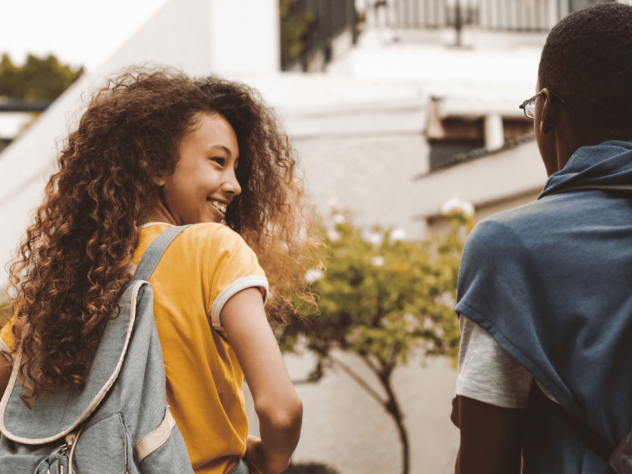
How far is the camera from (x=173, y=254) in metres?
1.81

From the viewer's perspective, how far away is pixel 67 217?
1.95m

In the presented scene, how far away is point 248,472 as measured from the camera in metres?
1.84

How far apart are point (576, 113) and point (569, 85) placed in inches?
1.9

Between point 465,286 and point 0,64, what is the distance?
47025 mm

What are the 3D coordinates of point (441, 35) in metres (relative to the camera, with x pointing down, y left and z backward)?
(-2.33, -1.45, -11.43)

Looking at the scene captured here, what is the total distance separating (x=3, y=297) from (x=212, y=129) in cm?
1052

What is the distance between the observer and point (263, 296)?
5.97ft

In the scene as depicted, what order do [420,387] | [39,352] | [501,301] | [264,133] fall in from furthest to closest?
[420,387] > [264,133] > [39,352] > [501,301]

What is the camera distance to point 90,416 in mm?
1698

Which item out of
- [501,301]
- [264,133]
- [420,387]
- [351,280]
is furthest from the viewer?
[420,387]

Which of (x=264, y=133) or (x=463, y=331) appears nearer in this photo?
(x=463, y=331)

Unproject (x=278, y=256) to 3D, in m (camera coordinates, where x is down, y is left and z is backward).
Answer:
(0.05, 0.09, -2.31)

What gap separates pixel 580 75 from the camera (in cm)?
160

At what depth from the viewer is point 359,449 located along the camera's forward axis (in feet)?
25.1

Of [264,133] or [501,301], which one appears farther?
[264,133]

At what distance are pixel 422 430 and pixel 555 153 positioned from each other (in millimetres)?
6038

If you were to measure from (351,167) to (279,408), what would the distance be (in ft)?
20.5

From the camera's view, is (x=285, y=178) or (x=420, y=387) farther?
(x=420, y=387)

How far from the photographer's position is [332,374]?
7.71 meters

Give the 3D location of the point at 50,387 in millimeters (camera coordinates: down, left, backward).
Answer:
(270, 475, -1751)

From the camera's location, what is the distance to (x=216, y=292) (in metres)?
1.76

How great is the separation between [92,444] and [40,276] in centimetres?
40
